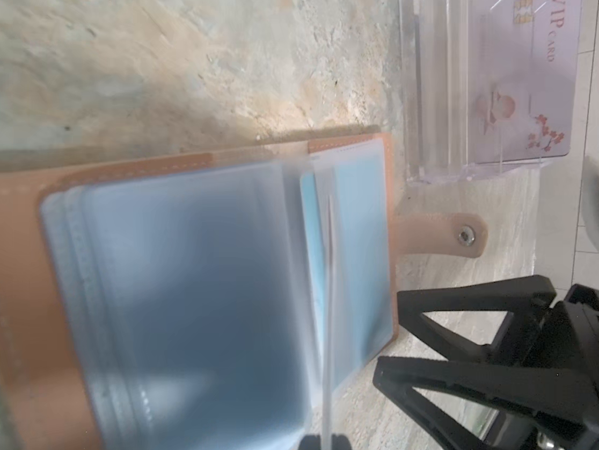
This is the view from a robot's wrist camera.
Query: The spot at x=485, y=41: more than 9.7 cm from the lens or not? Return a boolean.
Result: True
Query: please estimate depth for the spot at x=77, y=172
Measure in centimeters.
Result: The spot at x=77, y=172 sits about 8.3 cm away.
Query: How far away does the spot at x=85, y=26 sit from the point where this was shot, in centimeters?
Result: Depth: 8.5 cm.
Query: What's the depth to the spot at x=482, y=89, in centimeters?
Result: That's 20.7 cm.
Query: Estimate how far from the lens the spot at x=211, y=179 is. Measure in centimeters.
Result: 10.1 cm or so.
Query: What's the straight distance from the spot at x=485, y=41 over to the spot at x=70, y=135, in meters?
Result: Best guess: 0.210 m.
